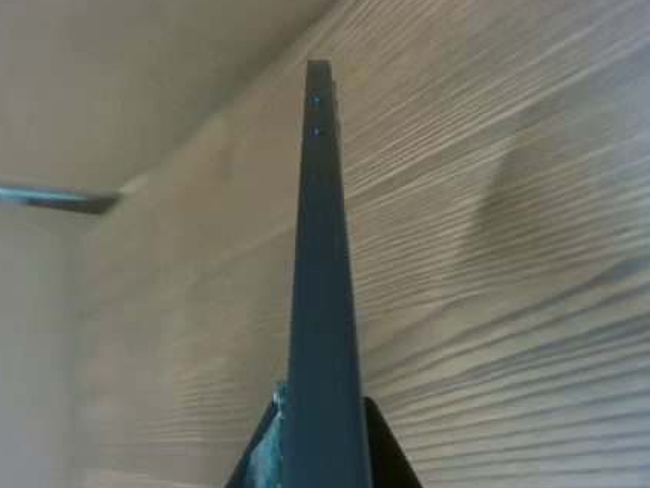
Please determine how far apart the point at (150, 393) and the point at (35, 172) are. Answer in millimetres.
330 millimetres

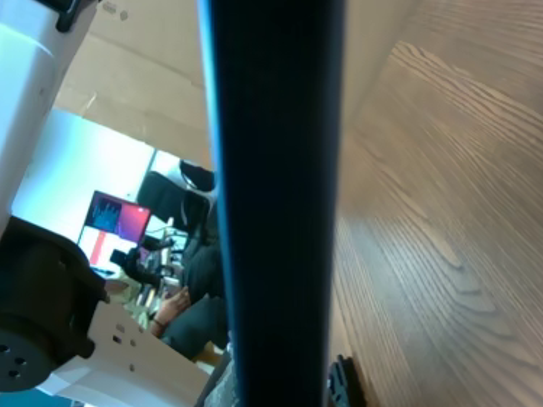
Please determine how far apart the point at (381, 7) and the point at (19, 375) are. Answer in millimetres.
758 millimetres

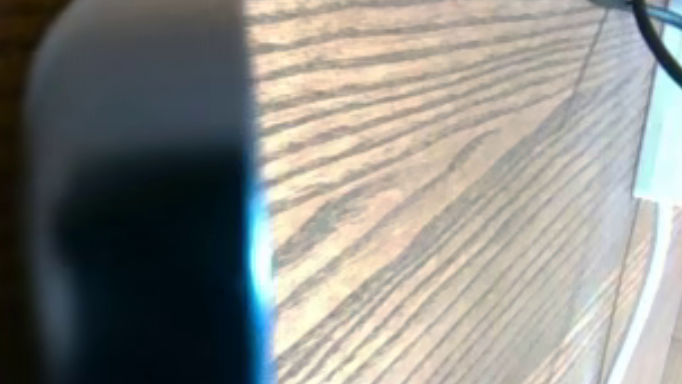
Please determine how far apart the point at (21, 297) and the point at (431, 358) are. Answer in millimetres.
152 millimetres

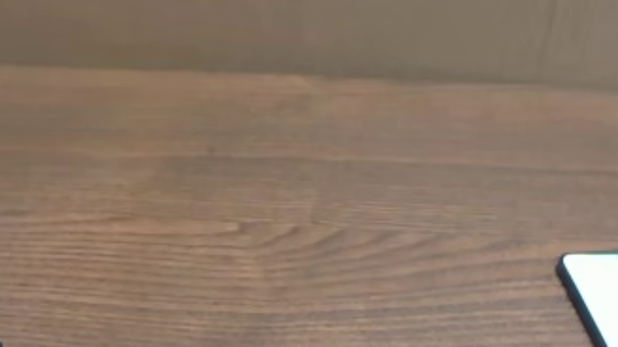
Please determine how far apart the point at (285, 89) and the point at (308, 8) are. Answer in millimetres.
83 millimetres

